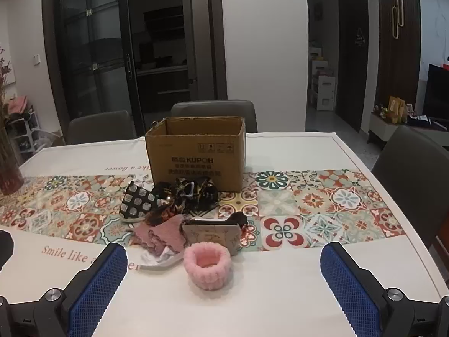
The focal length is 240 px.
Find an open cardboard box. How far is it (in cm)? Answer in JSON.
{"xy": [195, 153], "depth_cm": 54.1}
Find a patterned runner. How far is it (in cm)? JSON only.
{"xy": [316, 213], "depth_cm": 50.2}
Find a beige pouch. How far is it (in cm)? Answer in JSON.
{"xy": [210, 231], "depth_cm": 39.8}
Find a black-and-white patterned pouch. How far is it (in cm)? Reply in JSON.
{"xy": [138, 200], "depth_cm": 50.7}
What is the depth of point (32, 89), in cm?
160.0
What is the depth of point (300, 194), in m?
0.565
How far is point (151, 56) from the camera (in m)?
3.551
